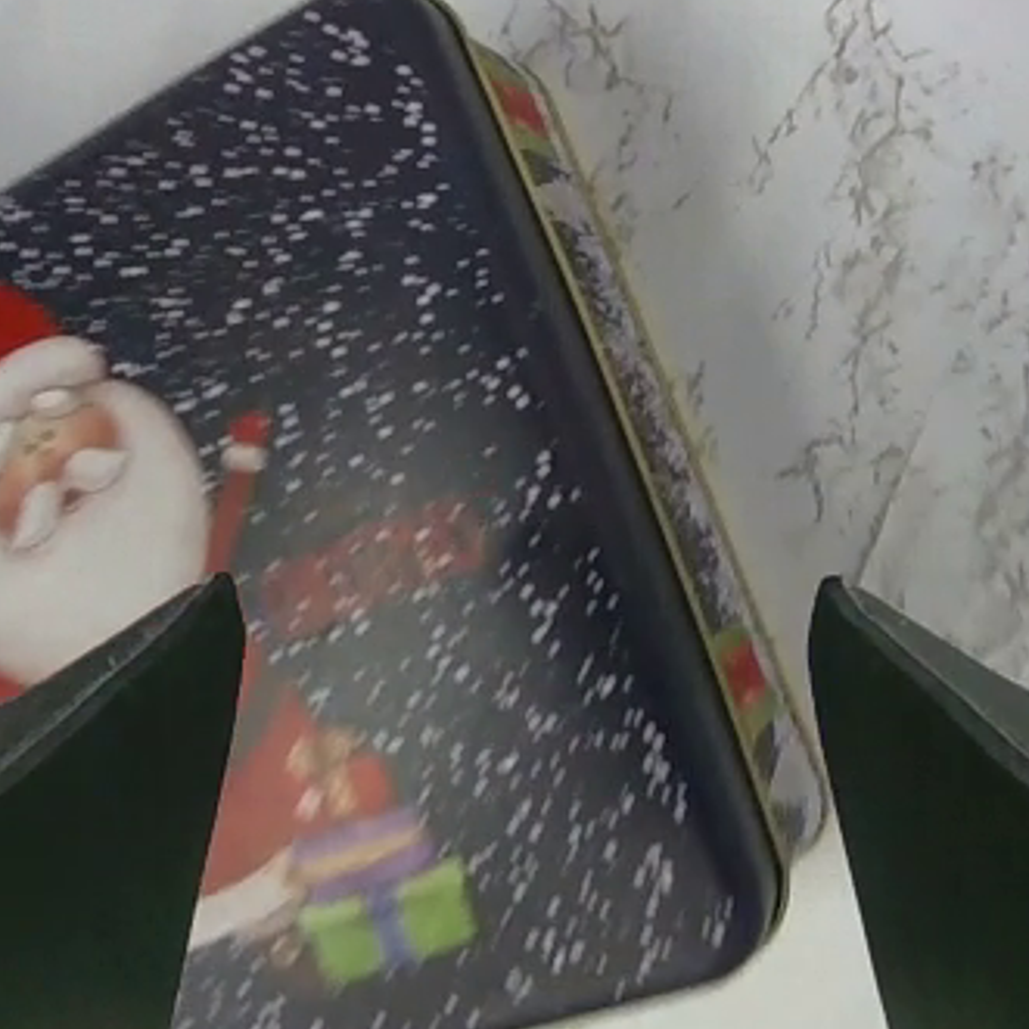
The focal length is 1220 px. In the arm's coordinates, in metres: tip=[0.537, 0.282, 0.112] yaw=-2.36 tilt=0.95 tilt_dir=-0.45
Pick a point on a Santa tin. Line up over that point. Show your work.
Santa tin: pixel (262, 340)
Where the gripper would land: (625, 590)
Offset right in the picture ≈ -0.061 m
Offset up in the picture ≈ 0.039 m
Picture right, in the arm's axes = (cos(yaw), sin(yaw)) = (cos(-2.36), sin(-2.36)) = (-0.710, -0.704)
Picture up, in the arm's axes = (-sin(yaw), cos(yaw)) = (0.704, -0.710)
Move = offset right * picture right + offset up * picture up = -0.061 * (-0.710, -0.704) + 0.039 * (0.704, -0.710) = (0.071, 0.015) m
Target = tip + move = (0.537, 0.282) + (0.071, 0.015) = (0.608, 0.297) m
Distance to move = sqrt(0.071^2 + 0.015^2) = 0.073 m
Lined up before the move (within 0.02 m)? 0.073 >= 0.02, so no
